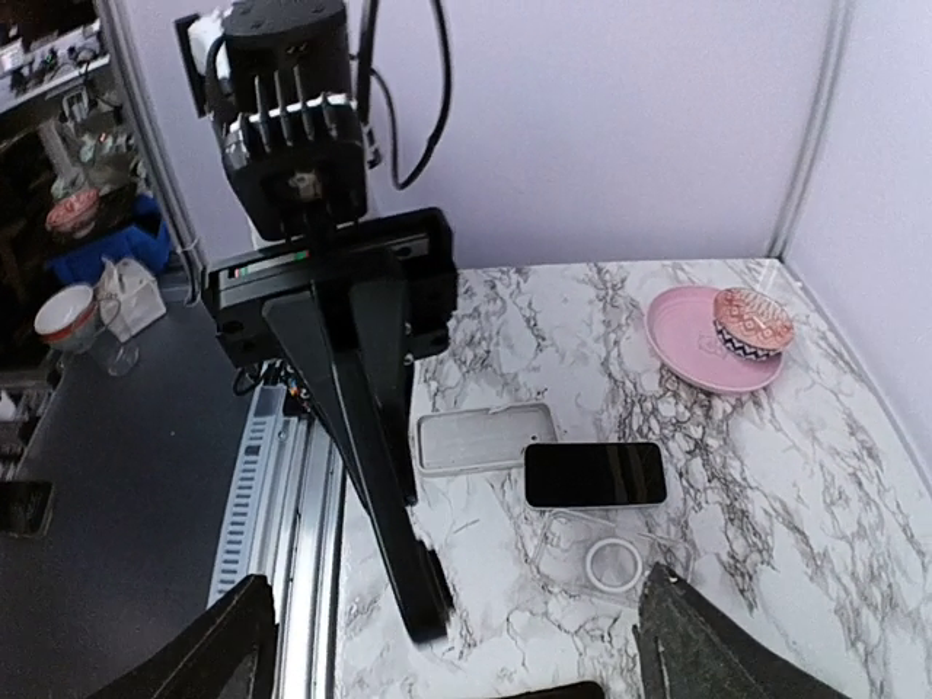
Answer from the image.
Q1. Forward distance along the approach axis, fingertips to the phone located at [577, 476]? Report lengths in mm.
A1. 310 mm.

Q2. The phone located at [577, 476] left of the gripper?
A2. No.

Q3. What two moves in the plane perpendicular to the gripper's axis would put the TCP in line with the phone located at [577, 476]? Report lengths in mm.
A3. Right by 122 mm, then down by 237 mm.

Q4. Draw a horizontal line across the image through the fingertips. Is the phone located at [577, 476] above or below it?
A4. Above.

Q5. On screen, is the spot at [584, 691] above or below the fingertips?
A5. Below.

